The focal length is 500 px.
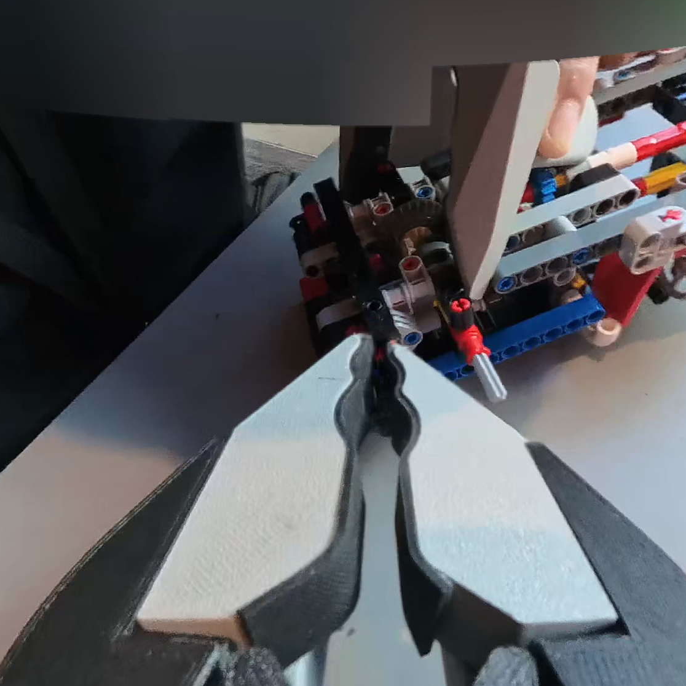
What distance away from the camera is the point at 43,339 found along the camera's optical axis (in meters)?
0.238

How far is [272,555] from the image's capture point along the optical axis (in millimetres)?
71

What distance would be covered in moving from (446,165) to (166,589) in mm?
175

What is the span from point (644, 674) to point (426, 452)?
0.047 m

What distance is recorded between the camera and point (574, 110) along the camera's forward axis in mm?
149

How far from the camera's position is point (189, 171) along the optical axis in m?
0.283

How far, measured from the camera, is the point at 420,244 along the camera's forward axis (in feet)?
0.589

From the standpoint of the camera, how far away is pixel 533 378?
195 mm

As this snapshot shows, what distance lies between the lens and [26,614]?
169mm

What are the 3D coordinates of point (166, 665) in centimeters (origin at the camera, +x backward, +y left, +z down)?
(-5.7, 2.1, 3.9)

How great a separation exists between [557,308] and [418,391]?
9.0 centimetres

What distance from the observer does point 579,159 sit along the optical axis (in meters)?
0.163

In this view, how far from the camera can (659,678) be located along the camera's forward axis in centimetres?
5.2

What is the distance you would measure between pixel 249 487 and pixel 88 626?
0.096 ft

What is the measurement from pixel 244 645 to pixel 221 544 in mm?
16

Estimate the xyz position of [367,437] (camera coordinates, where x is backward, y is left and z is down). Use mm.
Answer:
(-191, -11, 38)

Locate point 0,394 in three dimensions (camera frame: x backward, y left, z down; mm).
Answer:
(-226, 147, 24)
